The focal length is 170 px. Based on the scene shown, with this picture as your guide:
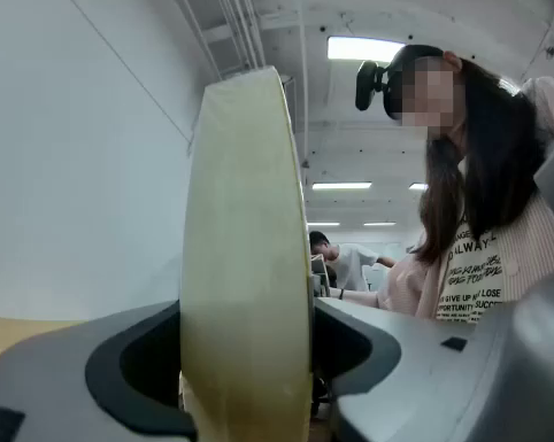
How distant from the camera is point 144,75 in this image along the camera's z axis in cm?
69.3

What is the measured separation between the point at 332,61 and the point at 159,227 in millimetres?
2503

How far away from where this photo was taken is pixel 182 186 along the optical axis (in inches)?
49.15

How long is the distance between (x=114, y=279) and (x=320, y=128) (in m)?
3.057

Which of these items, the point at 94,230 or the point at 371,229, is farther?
the point at 371,229

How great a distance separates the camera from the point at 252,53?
125.5cm

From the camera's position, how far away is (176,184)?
1176 mm

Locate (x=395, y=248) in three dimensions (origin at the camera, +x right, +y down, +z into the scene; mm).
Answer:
(4416, 1033, 5889)

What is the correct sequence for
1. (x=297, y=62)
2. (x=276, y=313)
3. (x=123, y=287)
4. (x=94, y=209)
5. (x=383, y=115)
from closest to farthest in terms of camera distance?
(x=276, y=313), (x=94, y=209), (x=123, y=287), (x=297, y=62), (x=383, y=115)

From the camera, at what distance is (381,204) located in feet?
19.112

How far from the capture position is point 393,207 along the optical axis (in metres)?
5.881

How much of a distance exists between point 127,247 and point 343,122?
3.123 metres

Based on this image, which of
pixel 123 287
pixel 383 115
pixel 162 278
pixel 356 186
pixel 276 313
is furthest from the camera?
pixel 356 186

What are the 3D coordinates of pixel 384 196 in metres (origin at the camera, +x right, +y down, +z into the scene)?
(3.480, -0.748, 5.219)

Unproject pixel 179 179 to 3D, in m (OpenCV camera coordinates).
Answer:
(-0.761, -0.328, 1.213)

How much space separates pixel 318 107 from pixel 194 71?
5.844ft

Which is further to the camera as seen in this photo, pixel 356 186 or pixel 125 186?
pixel 356 186

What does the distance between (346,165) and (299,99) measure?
7.205 ft

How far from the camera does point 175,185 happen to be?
116.2cm

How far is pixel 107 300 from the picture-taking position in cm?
60.1

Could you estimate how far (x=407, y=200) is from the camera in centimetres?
528.5

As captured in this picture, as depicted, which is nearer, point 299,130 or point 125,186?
point 125,186

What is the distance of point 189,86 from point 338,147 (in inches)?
115.85
